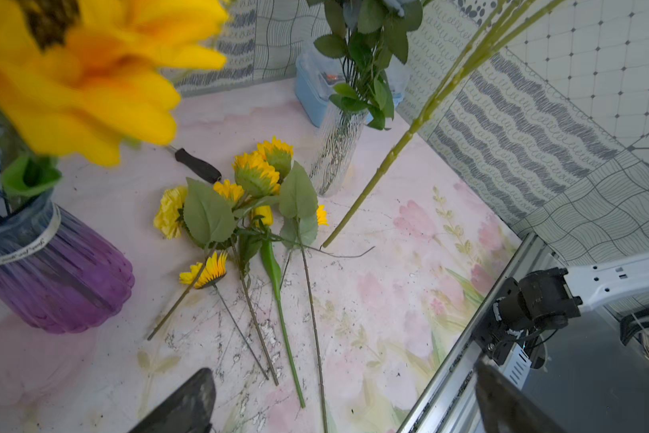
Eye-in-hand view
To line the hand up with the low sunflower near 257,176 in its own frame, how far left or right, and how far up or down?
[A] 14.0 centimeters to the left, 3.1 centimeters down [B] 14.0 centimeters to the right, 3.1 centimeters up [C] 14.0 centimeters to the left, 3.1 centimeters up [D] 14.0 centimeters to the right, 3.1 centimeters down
A
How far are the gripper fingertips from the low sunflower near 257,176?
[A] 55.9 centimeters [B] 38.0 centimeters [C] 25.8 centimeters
B
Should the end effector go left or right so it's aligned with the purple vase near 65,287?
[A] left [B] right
A
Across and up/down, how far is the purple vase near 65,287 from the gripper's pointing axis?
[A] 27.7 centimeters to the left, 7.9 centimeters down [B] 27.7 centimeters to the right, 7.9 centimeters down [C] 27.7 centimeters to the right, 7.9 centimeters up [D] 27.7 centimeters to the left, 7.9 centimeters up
A
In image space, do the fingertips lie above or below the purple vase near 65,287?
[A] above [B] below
B
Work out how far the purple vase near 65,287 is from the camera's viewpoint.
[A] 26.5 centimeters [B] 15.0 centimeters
A
